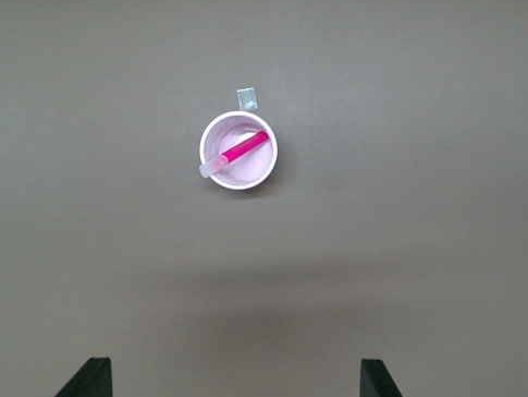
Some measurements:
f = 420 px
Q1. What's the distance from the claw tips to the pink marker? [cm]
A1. 38.6 cm.

